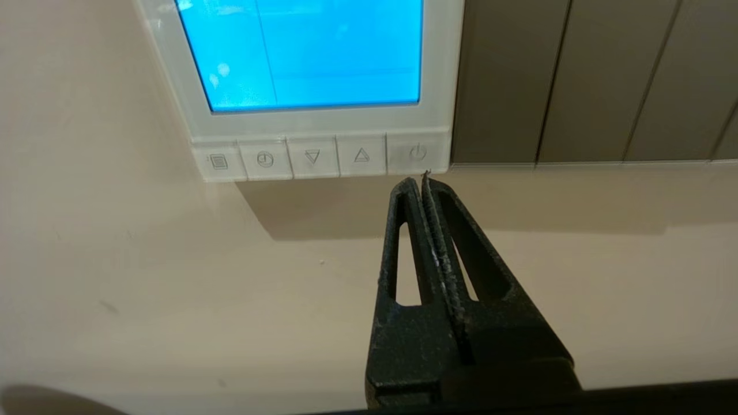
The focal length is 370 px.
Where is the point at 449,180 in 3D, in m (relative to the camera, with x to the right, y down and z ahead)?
(0.030, -0.012, 0.145)

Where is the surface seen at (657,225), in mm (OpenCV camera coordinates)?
(124, 7, 160)

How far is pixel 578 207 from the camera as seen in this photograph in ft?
0.504

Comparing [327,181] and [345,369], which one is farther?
[345,369]

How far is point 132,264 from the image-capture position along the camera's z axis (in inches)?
6.87

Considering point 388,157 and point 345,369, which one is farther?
point 345,369

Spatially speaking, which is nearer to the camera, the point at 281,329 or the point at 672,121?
the point at 672,121

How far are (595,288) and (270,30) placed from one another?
185 mm

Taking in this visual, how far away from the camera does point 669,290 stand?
0.185 m

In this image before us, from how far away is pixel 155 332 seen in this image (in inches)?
8.17

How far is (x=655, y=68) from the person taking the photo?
10.4 centimetres

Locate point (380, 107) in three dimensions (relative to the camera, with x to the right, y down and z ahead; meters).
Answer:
(0.003, -0.031, 0.111)

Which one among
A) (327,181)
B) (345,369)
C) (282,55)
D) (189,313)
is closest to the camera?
(282,55)

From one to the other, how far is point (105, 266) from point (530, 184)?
7.67 inches

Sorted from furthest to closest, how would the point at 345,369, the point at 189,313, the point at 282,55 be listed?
the point at 345,369 → the point at 189,313 → the point at 282,55

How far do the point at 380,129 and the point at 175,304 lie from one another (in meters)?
0.150

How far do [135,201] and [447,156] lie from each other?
0.127 metres

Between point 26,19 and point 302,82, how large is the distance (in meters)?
0.086

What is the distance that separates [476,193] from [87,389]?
0.921ft

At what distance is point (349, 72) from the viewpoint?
4.16 inches

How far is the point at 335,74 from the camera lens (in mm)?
106

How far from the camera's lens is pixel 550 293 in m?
0.186

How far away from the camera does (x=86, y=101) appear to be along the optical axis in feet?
0.415
